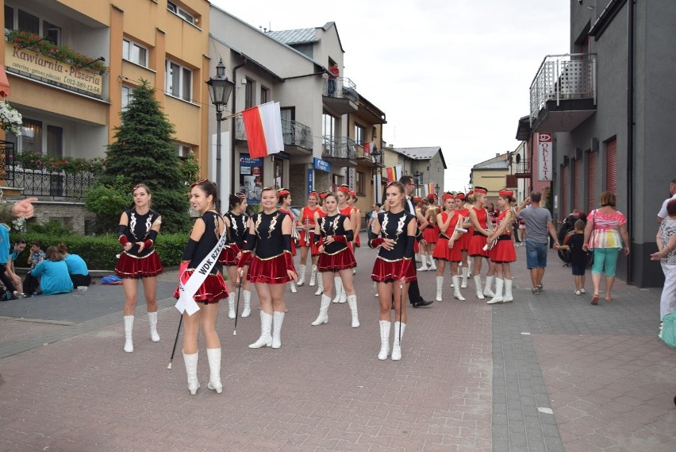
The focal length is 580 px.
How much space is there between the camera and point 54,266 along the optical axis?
35.7 feet

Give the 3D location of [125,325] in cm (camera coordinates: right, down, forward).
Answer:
(-251, 117, 685)

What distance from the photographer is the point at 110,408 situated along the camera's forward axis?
4867 millimetres

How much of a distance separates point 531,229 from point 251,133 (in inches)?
279

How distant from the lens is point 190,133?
2325 centimetres

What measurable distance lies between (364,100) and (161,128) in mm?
24534

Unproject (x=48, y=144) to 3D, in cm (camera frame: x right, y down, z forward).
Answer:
(-877, -245, 1755)

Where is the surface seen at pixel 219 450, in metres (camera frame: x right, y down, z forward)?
(-0.83, 1.57, 4.05)

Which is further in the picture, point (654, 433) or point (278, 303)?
point (278, 303)

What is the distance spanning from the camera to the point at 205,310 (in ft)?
17.1

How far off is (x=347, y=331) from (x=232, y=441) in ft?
12.7

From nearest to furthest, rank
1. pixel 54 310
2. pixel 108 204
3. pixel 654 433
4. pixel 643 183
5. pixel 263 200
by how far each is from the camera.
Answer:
pixel 654 433
pixel 263 200
pixel 54 310
pixel 643 183
pixel 108 204

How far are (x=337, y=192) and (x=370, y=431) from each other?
272 inches

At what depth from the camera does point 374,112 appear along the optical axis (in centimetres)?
4141

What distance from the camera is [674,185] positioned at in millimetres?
8758

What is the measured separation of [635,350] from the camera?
6750mm

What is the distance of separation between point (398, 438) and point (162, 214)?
1287cm

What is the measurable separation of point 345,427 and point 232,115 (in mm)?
11222

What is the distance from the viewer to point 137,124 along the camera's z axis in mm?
15469

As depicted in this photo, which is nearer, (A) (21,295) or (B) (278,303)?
(B) (278,303)

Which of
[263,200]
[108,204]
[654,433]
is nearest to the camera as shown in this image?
[654,433]

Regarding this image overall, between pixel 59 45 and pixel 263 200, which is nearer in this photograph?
pixel 263 200

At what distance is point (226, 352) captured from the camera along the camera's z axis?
682cm
